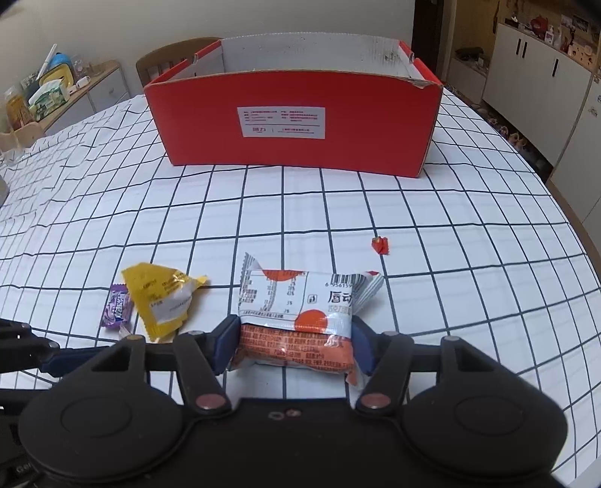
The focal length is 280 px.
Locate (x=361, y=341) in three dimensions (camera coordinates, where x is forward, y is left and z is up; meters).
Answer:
(0.108, -0.027, -0.035)

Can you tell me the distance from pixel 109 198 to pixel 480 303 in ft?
1.268

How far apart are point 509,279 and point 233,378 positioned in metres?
0.227

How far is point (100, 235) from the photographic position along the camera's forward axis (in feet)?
0.788

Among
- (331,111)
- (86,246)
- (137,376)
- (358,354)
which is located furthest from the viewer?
(86,246)

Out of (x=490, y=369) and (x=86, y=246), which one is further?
(x=86, y=246)

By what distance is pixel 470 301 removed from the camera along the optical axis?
0.178 metres

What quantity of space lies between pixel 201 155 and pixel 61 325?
225 mm

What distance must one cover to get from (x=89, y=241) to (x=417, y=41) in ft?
10.113

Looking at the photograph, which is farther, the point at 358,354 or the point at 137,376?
the point at 358,354

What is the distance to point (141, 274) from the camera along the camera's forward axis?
15.4 cm

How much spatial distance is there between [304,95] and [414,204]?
0.448ft

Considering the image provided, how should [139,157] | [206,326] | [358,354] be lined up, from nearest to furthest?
1. [358,354]
2. [206,326]
3. [139,157]

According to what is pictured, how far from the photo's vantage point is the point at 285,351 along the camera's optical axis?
0.127 meters

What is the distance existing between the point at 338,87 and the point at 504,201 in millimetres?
212

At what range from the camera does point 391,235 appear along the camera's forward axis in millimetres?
217

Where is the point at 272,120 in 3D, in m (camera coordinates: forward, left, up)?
(0.229, 0.020, 0.122)

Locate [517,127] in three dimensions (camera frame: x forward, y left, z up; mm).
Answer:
(1441, -1688, 973)

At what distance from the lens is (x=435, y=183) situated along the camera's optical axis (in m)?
0.254

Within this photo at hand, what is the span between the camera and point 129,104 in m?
0.434

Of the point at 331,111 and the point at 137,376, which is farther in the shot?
the point at 331,111

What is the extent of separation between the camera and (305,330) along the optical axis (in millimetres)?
129

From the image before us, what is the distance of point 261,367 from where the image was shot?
0.535ft
